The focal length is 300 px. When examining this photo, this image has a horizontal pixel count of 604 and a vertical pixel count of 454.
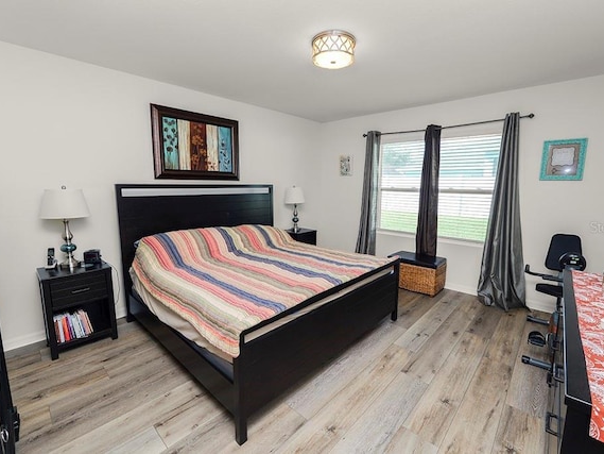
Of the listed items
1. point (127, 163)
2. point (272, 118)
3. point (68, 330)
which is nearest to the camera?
point (68, 330)

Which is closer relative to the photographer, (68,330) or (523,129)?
(68,330)

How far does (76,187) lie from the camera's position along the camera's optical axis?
264 centimetres

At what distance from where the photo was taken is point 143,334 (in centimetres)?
273

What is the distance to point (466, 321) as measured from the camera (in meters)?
2.89

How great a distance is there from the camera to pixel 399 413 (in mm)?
1772

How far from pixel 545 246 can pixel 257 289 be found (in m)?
3.05

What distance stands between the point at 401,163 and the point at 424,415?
317 centimetres

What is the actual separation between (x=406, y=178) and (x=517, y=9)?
2.52m

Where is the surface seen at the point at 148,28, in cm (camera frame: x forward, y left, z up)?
(198, 100, 130)

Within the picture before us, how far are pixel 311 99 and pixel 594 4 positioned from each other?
2.47 meters

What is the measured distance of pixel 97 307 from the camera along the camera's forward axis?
9.16ft

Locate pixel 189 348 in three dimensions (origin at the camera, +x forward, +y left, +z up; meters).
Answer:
(1.97, 0.73, -0.79)

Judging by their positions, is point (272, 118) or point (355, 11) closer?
point (355, 11)

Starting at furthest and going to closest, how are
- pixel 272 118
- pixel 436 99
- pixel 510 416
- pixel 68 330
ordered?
pixel 272 118 → pixel 436 99 → pixel 68 330 → pixel 510 416

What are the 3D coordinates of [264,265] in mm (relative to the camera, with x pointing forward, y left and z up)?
(2683, 329, -343)

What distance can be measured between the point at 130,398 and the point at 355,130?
405 centimetres

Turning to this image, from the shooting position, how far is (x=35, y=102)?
2.38 meters

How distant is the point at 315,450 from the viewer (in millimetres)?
1537

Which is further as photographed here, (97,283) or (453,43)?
(97,283)

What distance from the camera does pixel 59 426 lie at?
5.64 feet

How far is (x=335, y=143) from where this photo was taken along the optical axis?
4.71 m

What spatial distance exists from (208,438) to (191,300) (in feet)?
2.50
